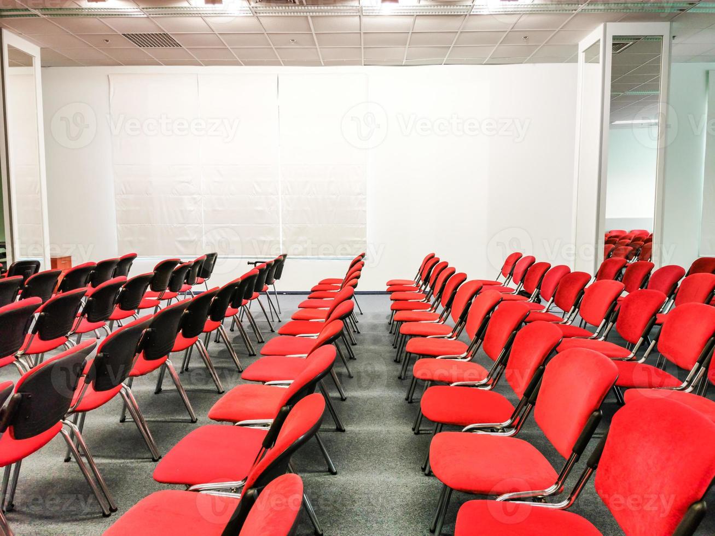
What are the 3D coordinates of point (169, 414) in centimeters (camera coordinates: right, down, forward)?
(-138, 108, 330)

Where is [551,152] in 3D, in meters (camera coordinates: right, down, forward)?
(3.45, -2.06, 7.99)

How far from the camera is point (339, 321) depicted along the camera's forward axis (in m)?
2.52

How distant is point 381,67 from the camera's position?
795 cm

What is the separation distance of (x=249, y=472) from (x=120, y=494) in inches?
41.8

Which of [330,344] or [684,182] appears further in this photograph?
[684,182]

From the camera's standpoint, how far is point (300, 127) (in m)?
8.05

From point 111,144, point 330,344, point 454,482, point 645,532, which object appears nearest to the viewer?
point 645,532

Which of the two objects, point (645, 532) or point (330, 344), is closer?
point (645, 532)

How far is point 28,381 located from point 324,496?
145 cm

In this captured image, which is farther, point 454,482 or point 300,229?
point 300,229

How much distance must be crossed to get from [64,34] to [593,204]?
324 inches

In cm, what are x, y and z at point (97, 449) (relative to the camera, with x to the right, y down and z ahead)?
(-161, 112, 278)

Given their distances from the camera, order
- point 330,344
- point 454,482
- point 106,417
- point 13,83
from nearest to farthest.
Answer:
point 454,482
point 330,344
point 106,417
point 13,83

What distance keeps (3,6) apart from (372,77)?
5.34 m

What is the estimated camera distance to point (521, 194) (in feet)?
26.5

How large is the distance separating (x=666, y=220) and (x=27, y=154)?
11404mm

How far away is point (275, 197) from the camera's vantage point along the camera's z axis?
8.13 metres

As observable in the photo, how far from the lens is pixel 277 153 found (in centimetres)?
807

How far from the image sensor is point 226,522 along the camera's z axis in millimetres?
1463

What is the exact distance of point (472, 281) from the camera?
12.6ft

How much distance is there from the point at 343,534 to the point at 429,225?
21.6ft

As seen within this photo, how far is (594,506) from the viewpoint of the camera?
2.22 meters
